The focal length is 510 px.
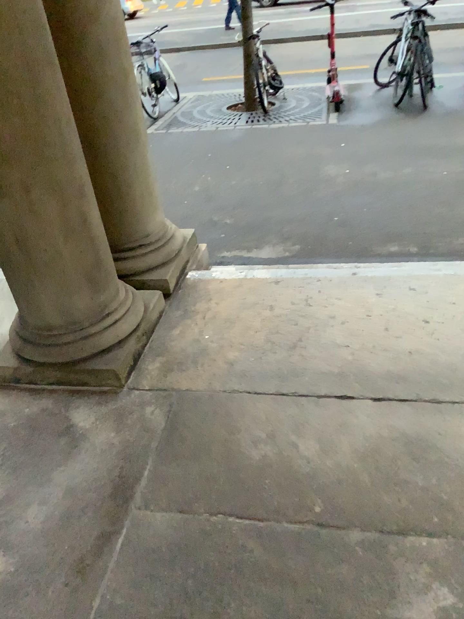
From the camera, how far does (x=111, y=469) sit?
1674 millimetres

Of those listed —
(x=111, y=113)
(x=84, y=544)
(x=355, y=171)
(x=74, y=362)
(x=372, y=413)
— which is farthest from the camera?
(x=355, y=171)

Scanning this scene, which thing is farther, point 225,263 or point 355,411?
point 225,263

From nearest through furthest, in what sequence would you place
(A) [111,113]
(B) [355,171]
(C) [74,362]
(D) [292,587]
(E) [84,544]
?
(D) [292,587] < (E) [84,544] < (C) [74,362] < (A) [111,113] < (B) [355,171]

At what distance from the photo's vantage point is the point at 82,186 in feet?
6.04

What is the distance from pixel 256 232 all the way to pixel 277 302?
48.6 inches

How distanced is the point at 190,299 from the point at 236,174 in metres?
2.39

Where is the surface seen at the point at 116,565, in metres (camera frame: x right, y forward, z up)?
(-0.31, 1.39, -0.72)

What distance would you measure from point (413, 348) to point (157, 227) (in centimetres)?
135

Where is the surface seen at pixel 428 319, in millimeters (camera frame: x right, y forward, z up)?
(827, 2148, -69)

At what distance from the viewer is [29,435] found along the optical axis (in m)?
1.85

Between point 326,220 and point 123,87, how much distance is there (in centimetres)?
183

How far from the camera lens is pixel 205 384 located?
1978 mm

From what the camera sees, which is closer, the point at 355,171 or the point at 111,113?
the point at 111,113

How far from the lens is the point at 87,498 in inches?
62.5

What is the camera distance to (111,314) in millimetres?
2062

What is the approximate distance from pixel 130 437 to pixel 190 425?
0.21m

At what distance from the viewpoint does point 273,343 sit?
2.14m

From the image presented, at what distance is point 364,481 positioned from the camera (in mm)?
1522

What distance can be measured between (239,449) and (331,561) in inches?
18.1

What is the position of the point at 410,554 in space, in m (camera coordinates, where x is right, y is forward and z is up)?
(0.47, 1.32, -0.65)

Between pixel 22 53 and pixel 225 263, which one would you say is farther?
pixel 225 263

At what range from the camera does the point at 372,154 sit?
4723 millimetres
